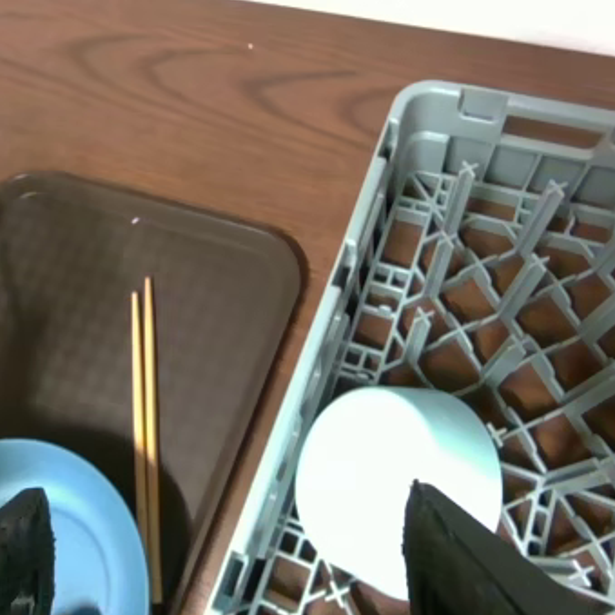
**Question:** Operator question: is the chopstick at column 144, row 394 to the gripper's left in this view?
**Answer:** Yes.

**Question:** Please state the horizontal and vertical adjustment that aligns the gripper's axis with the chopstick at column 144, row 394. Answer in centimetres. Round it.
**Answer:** Left: 7 centimetres and down: 17 centimetres.

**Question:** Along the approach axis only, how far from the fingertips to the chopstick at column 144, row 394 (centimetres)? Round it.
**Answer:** ~31 centimetres.

